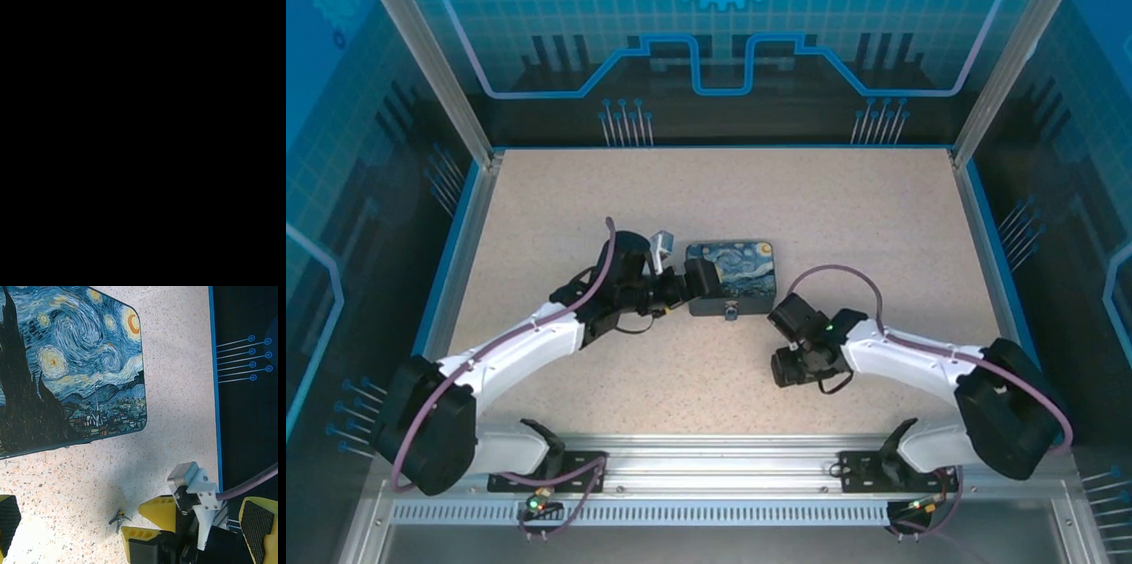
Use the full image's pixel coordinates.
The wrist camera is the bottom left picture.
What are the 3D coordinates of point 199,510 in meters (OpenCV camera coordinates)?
(0.059, 0.084, 0.224)

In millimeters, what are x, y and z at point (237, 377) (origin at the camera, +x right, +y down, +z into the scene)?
(293, -141, 687)

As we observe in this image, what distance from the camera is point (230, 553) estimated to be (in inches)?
9.31

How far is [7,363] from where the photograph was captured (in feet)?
0.429

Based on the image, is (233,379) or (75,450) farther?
(233,379)

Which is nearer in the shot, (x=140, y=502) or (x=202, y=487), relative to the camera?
(x=202, y=487)

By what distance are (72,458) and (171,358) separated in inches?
11.89

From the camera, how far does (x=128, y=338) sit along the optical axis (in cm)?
22.5

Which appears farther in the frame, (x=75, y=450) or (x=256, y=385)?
(x=256, y=385)

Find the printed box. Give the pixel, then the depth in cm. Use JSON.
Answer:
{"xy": [49, 367], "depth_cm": 15.4}

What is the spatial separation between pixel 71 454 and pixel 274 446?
23.29 inches

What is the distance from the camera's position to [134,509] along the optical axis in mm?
347

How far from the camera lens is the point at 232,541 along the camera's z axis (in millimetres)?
246

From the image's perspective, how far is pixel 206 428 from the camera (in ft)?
1.970

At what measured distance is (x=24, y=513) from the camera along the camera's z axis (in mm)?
208

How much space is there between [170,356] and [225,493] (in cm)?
32.0

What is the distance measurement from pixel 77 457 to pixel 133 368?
121 millimetres

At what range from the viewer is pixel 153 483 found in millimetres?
391
